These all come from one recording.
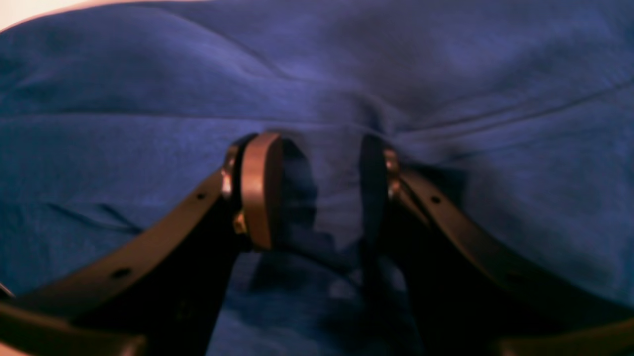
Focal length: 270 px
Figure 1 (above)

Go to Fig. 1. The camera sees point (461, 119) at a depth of 10.1 cm.
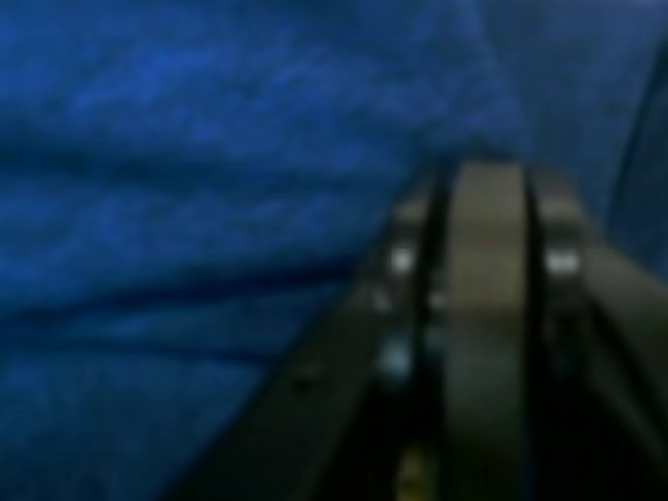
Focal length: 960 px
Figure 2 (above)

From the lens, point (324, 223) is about 12.7 cm away.
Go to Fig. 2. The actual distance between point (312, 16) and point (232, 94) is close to 1.4 cm.
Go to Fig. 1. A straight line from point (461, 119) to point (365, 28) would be 5.1 cm long.
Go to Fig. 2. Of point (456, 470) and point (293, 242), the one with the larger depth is point (293, 242).
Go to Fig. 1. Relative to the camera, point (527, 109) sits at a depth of 9.5 cm.
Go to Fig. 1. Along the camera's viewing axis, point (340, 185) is 11.7 cm out.
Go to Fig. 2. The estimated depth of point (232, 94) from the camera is 12.4 cm.
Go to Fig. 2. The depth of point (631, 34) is 12.4 cm.
